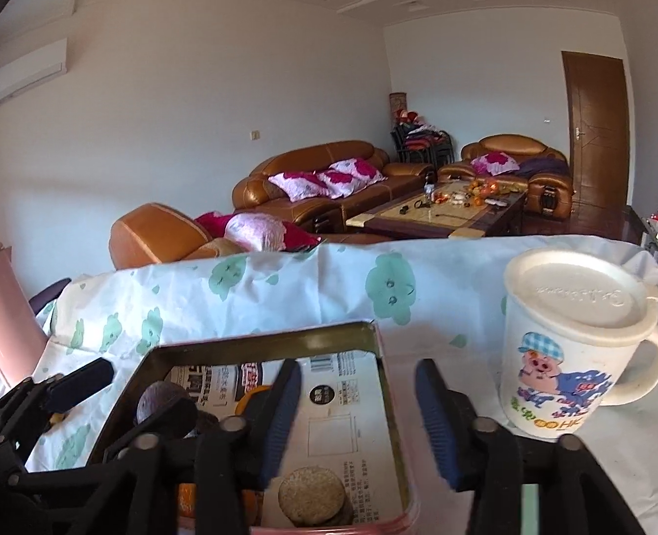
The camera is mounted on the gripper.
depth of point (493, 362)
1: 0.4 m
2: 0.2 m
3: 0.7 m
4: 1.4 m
2
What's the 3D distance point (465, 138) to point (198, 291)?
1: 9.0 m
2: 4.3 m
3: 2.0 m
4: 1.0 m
2
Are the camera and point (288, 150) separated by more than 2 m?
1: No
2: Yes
2
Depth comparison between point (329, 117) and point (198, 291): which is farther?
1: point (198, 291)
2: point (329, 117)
2
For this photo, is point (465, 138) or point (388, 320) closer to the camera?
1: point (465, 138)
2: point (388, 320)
2
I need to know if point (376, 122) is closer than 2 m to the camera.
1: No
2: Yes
1
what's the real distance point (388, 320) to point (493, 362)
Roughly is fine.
0.1 m
